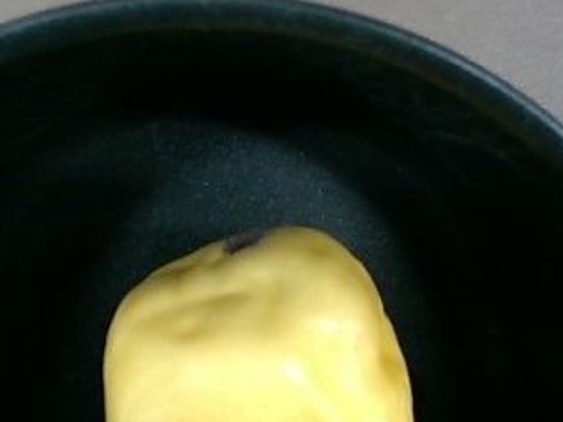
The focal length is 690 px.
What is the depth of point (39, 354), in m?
0.18
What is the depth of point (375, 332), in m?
0.12
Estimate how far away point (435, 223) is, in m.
0.18
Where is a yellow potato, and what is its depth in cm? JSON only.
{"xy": [258, 391], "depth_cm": 10.4}
